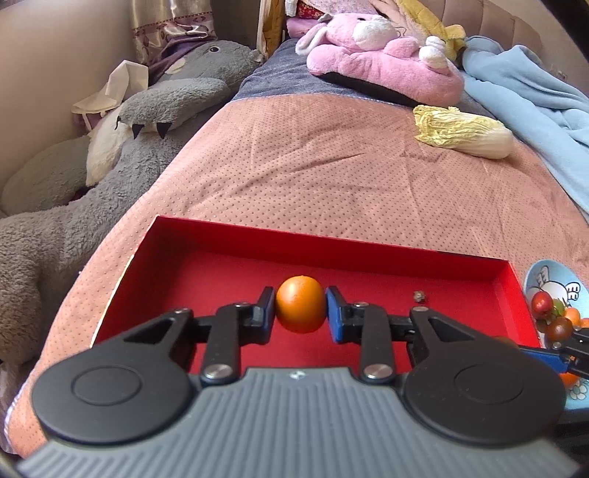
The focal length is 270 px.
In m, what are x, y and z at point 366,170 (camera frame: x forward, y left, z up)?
(0.331, -0.084, 0.070)

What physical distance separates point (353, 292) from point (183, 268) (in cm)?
13.8

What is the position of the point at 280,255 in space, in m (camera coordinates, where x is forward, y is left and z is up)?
(0.218, 0.014, -0.023)

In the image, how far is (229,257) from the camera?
21.9 cm

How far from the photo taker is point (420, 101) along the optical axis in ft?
1.528

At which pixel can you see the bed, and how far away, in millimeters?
[331, 173], 316 millimeters

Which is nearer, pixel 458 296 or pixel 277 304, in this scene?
pixel 277 304

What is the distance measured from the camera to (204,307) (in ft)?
0.610

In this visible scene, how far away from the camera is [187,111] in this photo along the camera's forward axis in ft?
2.118

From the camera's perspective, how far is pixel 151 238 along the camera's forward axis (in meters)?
0.193

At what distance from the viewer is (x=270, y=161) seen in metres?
0.313

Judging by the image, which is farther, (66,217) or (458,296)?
(66,217)

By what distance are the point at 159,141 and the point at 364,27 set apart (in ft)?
1.861

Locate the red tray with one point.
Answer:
[331, 245]

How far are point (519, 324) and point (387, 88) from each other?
473mm

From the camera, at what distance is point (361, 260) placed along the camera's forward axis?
0.217m

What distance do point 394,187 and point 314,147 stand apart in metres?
0.115

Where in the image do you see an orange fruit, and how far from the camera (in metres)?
(300, 309), 0.129 metres

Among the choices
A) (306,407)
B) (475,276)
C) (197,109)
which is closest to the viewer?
(306,407)

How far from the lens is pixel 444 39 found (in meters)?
0.835
